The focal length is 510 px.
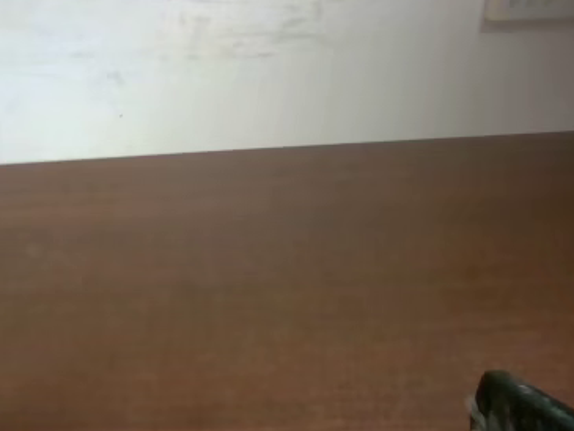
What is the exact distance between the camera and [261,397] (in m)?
0.306

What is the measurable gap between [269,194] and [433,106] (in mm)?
251

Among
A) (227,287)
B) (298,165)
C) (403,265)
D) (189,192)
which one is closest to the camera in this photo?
(227,287)

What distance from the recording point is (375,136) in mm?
650

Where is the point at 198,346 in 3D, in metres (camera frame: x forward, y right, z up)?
(0.338, -0.059, -0.088)

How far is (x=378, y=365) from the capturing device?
0.332m

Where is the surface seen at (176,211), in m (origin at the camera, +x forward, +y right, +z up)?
(0.495, -0.109, 0.004)

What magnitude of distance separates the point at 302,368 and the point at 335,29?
39.7 centimetres

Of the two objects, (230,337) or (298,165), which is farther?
(298,165)

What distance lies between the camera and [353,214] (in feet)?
1.633

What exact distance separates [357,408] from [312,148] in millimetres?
386

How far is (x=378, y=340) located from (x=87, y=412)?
0.627 ft

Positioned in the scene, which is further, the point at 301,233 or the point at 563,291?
the point at 301,233

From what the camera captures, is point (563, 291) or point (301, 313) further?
point (563, 291)

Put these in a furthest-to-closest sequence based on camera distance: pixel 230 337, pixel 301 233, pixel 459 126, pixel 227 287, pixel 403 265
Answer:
pixel 459 126 > pixel 301 233 > pixel 403 265 > pixel 227 287 > pixel 230 337

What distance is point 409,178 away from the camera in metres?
0.564

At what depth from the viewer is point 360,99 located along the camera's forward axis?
2.042 ft

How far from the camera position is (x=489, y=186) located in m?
0.553

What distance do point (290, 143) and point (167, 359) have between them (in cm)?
36.9

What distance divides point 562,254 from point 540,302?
7.8cm

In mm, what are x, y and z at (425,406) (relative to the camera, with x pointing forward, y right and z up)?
(305, 79, -110)

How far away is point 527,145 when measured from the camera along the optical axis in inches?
25.62

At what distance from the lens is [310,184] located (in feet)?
1.804
